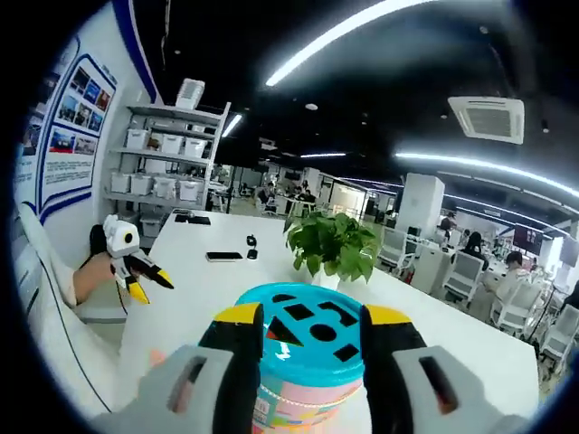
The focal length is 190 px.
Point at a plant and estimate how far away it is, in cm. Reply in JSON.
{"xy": [336, 243], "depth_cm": 62.5}
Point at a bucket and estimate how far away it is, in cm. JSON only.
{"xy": [312, 365], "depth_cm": 14.5}
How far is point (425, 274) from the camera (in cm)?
254.4
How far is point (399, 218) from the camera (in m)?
5.262
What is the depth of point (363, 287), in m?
0.805
